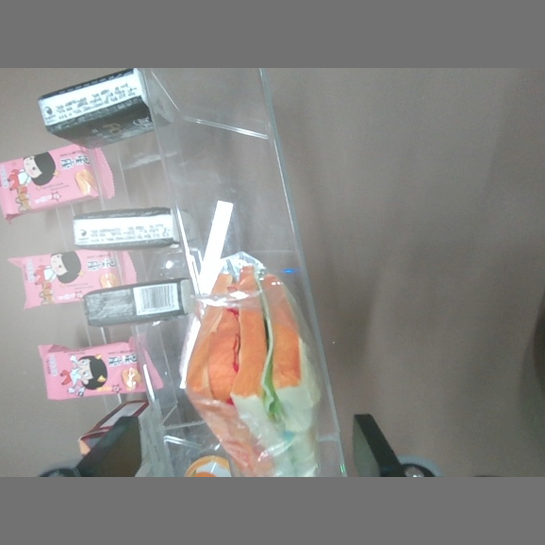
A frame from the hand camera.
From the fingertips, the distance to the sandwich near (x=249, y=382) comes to 2.2 centimetres.
